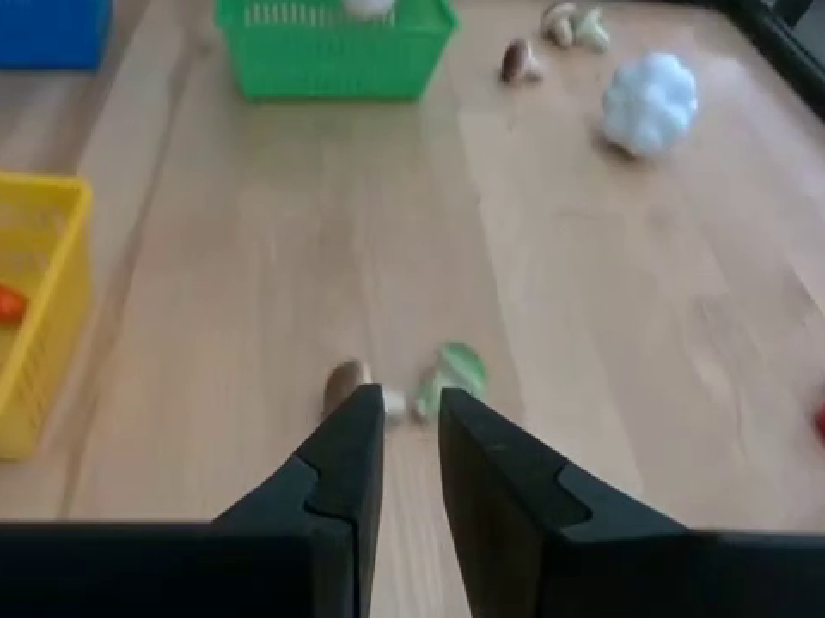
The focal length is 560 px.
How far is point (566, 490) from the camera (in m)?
0.066
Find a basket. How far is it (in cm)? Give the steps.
Pixel: (310, 52)
Opposite edges: (229, 49), (442, 49)
Apparent span = 442 - 229 = 213 px
Actual span: about 13.3 cm
Distance = focal length * actual span / apparent span = 560 * 13.3 / 213 = 35.0 cm
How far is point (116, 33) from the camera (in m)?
0.414
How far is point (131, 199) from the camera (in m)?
0.310
